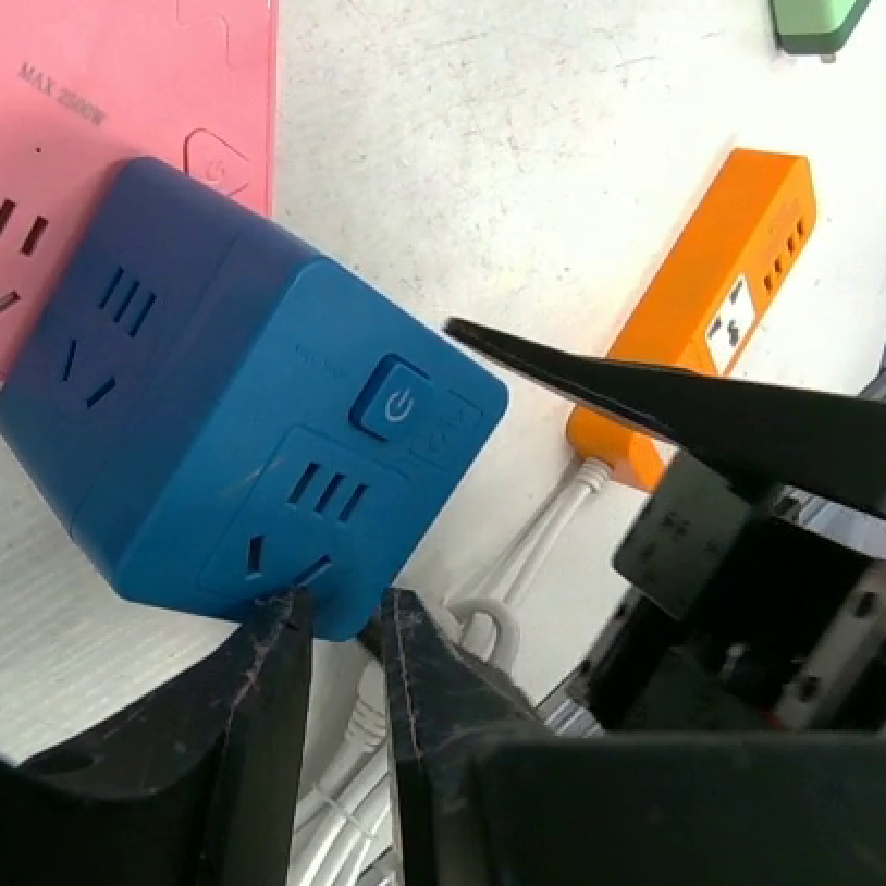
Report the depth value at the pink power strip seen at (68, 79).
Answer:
14.2 centimeters.
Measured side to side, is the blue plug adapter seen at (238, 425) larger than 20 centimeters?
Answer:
No.
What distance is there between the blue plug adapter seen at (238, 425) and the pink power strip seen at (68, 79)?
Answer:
7.0 centimeters.
